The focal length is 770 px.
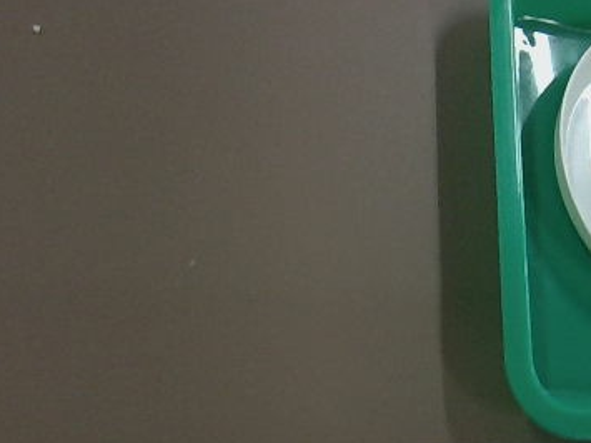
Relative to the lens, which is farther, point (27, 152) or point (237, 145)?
point (237, 145)

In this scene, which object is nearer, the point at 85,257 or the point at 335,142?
the point at 85,257

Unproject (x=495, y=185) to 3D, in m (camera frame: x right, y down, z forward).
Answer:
(0.106, -0.019, 0.405)

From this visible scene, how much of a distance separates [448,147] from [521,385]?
0.13 meters

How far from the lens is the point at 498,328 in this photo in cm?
38.1

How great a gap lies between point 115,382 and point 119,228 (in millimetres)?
68

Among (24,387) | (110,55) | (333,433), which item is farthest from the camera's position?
(110,55)

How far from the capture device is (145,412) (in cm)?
33.5

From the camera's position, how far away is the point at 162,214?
14.23 inches

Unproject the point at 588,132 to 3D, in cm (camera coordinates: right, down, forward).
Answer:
(16.0, -4.9, 41.6)

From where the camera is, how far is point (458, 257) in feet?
1.27

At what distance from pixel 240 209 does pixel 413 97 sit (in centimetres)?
11.4

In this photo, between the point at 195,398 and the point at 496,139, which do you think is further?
the point at 496,139

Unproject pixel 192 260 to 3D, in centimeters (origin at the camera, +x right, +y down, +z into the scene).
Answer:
(-4.7, 1.8, 35.8)

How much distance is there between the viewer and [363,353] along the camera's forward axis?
36.3cm

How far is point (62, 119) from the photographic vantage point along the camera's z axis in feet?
1.19

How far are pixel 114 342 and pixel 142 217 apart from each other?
58 mm

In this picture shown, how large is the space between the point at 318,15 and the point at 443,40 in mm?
70

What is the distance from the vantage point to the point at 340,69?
40.4cm

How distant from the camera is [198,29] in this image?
15.46 inches

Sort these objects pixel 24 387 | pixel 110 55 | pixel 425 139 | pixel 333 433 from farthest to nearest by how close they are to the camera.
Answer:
pixel 425 139, pixel 110 55, pixel 333 433, pixel 24 387

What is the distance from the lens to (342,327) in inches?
14.34

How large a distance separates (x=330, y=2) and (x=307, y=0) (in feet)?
0.04
